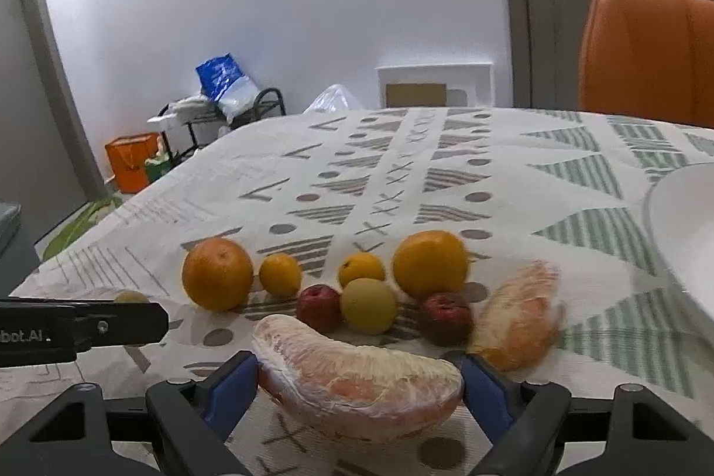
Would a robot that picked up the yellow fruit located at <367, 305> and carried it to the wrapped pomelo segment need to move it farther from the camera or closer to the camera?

Closer

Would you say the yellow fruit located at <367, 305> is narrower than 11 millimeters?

No

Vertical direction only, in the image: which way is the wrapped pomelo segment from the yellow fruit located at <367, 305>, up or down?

Down

